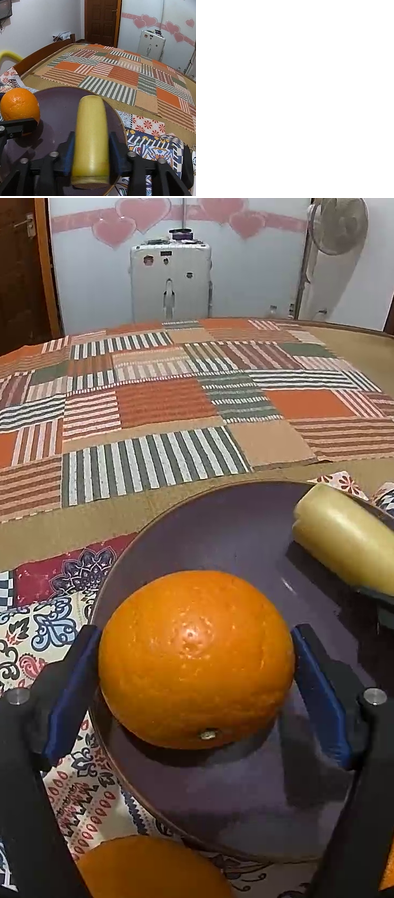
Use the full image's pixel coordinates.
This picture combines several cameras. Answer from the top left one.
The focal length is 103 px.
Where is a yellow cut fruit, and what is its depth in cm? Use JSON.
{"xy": [91, 140], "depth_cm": 9.4}
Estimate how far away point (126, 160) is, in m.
0.072
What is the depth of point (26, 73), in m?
0.611
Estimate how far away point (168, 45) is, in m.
1.108
